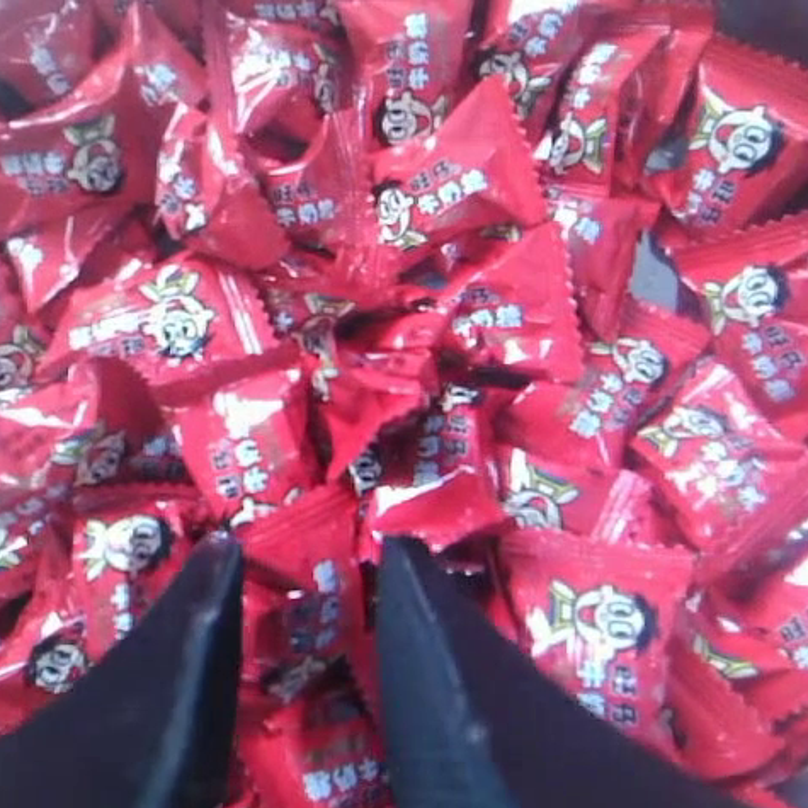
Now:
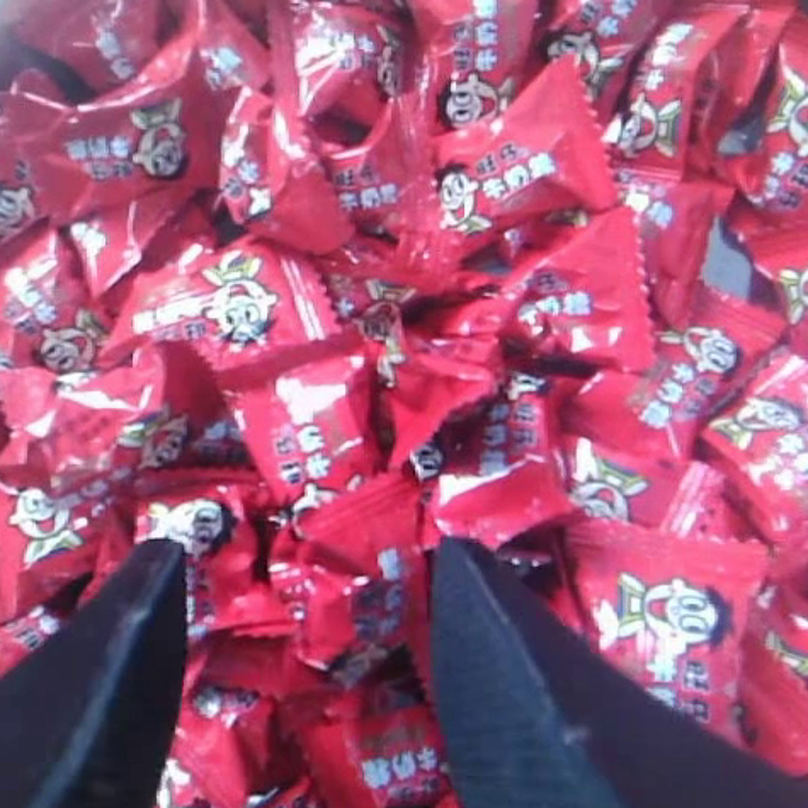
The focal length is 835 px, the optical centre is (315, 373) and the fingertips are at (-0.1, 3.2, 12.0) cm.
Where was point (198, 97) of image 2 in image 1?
[133, 113]
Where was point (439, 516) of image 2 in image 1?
[376, 527]
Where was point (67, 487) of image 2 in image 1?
[1, 505]
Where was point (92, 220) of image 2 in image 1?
[29, 235]
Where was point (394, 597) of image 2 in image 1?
[329, 610]
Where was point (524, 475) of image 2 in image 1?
[457, 486]
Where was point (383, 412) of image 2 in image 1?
[321, 424]
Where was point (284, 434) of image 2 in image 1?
[222, 449]
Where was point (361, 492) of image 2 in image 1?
[298, 505]
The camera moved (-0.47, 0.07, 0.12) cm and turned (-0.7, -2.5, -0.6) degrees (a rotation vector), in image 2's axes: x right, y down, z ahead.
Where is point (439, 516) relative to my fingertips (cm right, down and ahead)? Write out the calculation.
In image 1: (376, 527)
Lens distortion: small
With the camera's turn undone = (376, 527) rotated by (0.7, 2.5, 0.6) degrees = (411, 518)
Disparity in x = 411 - 439 = -28 px
Pixels from centre = 411 - 315 = 96 px
Depth = (focal length · move right - pixels from centre · move ahead) / disparity = (835 · (-0.47) - 96 · 0.12) / (-28) = (-392.45 - 11.52) / (-28) = -403.97 / (-28) = 14.4 cm
Right of the camera = (x - centre x) · depth / focal length = (439 - 315) · 14.4 / 835 = 2.1 cm
Down from the camera = (y - centre y) · depth / focal length = (516 - 373) · 14.4 / 835 = 2.5 cm
Offset = (right, down, depth) - fingertips = (2.1, 2.5, 14.4) - (-0.1, 3.2, 12.0) = (2.2, -0.7, 2.4) cm
Between the fingers? no
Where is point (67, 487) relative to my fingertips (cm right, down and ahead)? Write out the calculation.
In image 1: (1, 505)
Lens distortion: small
With the camera's turn undone = (1, 505) rotated by (0.7, 2.5, 0.6) degrees = (41, 490)
Disparity in x = 41 - 67 = -26 px
Pixels from centre = 41 - 315 = -274 px
Depth = (focal length · move right - pixels from centre · move ahead) / disparity = (835 · (-0.47) - (-274) · 0.12) / (-26) = (-392.45 - (-32.88)) / (-26) = -359.57 / (-26) = 13.8 cm
Right of the camera = (x - centre x) · depth / focal length = (67 - 315) · 13.8 / 835 = -4.1 cm
Down from the camera = (y - centre y) · depth / focal length = (487 - 373) · 13.8 / 835 = 1.9 cm
Offset = (right, down, depth) - fingertips = (-4.1, 1.9, 13.8) - (-0.1, 3.2, 12.0) = (-4.0, -1.3, 1.8) cm
Between the fingers? no
